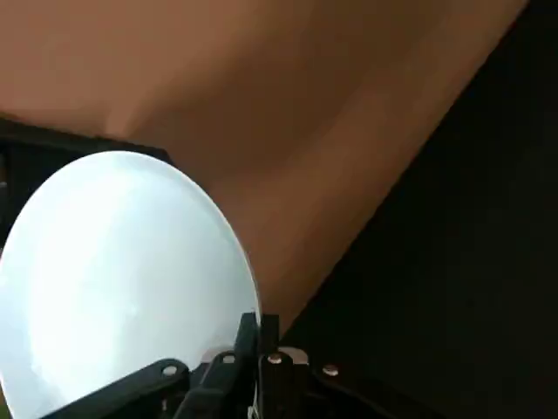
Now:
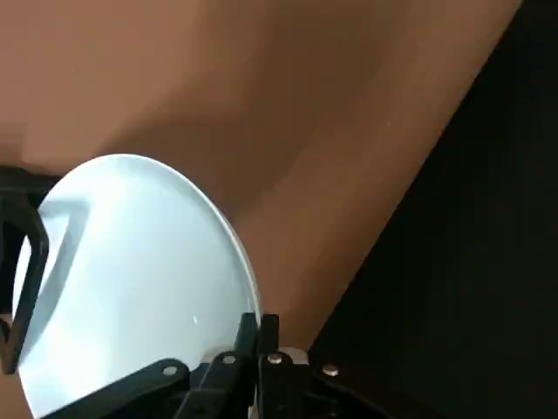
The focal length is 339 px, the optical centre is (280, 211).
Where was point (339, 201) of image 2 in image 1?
[322, 172]
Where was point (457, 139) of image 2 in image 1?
[454, 118]
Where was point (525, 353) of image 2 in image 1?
[489, 336]
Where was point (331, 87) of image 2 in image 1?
[311, 55]
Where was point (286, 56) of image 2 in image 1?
[259, 19]
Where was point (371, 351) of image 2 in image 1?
[348, 321]
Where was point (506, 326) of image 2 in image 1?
[475, 309]
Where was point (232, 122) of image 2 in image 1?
[202, 84]
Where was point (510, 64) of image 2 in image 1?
[519, 41]
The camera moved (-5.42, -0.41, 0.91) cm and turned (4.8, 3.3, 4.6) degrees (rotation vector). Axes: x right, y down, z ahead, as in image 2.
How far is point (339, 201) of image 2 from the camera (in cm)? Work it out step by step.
In image 1: (322, 172)
Lens distortion: small
With the camera's turn undone = (322, 172) rotated by (-4.8, -3.3, -4.6) degrees = (300, 198)
Parallax in x = 300 - 339 = -39 px
Pixels from centre = 300 - 280 = 20 px
Depth = (focal length × move right - pixels from centre × move ahead) / parallax = (339 × (-5.42) - 20 × 0.91) / (-39) = (-1837.38 - 18.2) / (-39) = -1855.58 / (-39) = 47.6 cm
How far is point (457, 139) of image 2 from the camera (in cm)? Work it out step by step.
In image 1: (454, 118)
Lens distortion: small
With the camera's turn undone = (454, 118) rotated by (-4.8, -3.3, -4.6) degrees = (420, 138)
Parallax in x = 420 - 457 = -37 px
Pixels from centre = 420 - 280 = 140 px
Depth = (focal length × move right - pixels from centre × move ahead) / parallax = (339 × (-5.42) - 140 × 0.91) / (-37) = (-1837.38 - 127.4) / (-37) = -1964.78 / (-37) = 53.1 cm
